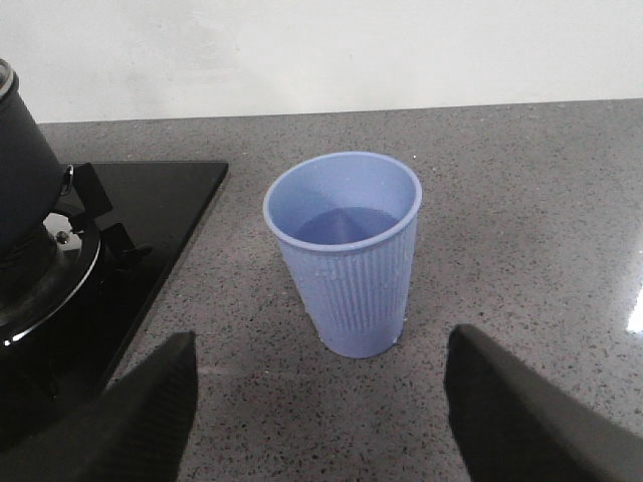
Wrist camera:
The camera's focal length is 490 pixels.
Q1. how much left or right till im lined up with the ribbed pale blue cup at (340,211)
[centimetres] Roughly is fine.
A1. 1 centimeter to the right

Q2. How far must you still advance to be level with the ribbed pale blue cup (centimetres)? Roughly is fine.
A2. 19 centimeters

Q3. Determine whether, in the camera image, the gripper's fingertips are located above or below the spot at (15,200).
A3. below

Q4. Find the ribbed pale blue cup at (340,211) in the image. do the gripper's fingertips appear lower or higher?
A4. lower

